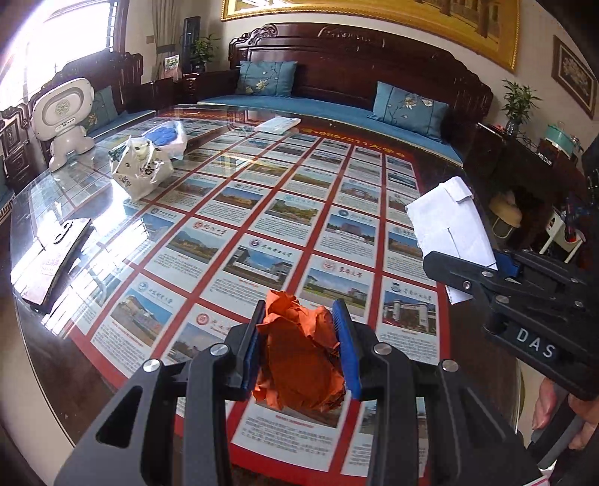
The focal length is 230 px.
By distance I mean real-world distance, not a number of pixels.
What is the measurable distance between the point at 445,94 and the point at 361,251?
5.263ft

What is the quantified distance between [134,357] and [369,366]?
0.19 meters

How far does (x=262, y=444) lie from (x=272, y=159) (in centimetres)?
42.9

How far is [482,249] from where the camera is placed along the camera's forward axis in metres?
0.11

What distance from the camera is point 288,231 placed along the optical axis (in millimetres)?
274

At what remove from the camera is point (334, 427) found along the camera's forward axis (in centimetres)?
13.1

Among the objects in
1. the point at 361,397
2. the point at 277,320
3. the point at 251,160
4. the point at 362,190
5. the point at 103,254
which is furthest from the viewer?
the point at 251,160

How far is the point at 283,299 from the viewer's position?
0.362 feet

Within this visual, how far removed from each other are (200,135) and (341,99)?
1333 millimetres

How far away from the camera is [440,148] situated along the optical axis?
40.11 inches

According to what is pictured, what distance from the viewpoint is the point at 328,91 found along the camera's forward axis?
140.4cm

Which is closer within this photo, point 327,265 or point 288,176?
point 327,265

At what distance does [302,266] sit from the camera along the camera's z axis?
23.7 centimetres

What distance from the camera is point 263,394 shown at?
0.09 meters

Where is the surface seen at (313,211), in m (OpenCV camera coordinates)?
(0.018, -0.052, 0.307)

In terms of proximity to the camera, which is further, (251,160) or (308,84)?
(308,84)

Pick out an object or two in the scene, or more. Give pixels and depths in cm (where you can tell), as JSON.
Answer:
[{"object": "flat card box", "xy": [52, 262]}, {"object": "white packet", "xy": [277, 124], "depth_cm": 53.8}, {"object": "tied white plastic bag", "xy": [140, 170], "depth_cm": 28.7}, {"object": "white robot toy", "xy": [64, 120]}, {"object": "crumpled orange paper ball", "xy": [300, 359], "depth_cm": 9.2}, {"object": "white box", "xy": [449, 224], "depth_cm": 12.1}]

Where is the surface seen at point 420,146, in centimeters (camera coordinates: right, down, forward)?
(59.6, -51.3, 94.7)
